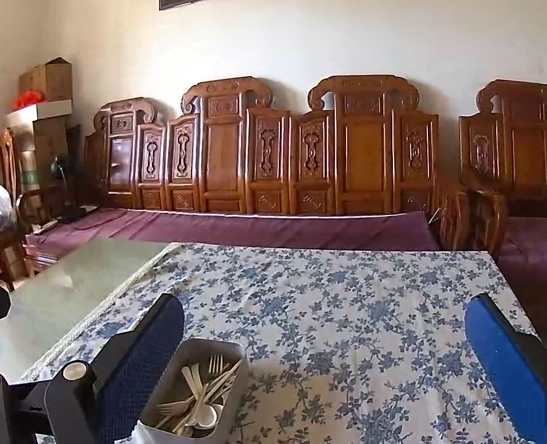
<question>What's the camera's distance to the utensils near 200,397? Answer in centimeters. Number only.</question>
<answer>49.4</answer>
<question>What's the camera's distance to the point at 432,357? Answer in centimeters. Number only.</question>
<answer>54.2</answer>
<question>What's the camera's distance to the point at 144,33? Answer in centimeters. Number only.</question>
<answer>176.5</answer>
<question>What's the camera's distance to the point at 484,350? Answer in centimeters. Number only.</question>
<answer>9.2</answer>
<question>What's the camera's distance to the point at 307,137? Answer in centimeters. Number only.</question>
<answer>162.3</answer>
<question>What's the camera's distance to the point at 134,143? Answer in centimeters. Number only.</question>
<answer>193.6</answer>
